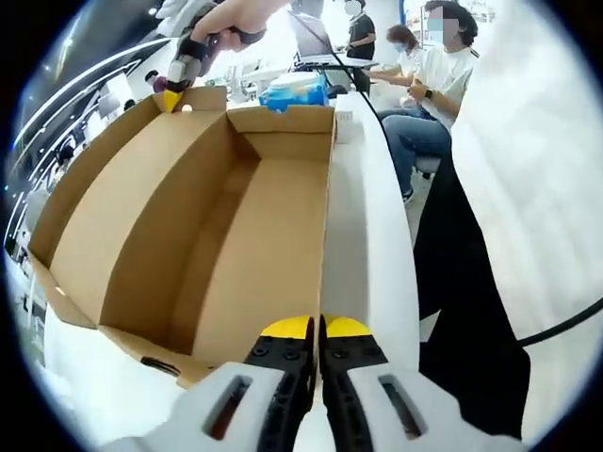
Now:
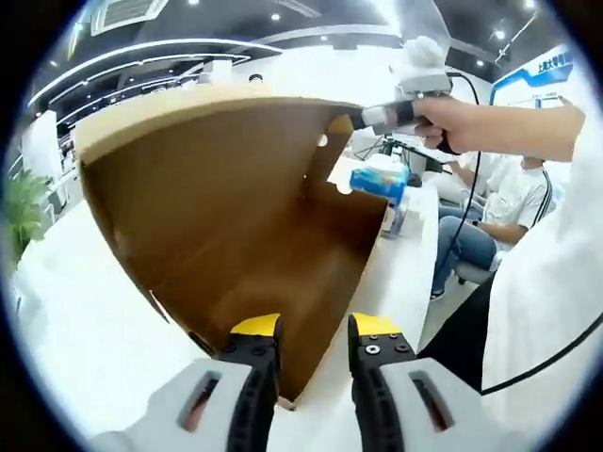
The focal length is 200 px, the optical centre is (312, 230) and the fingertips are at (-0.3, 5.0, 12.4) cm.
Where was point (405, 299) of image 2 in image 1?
[384, 211]
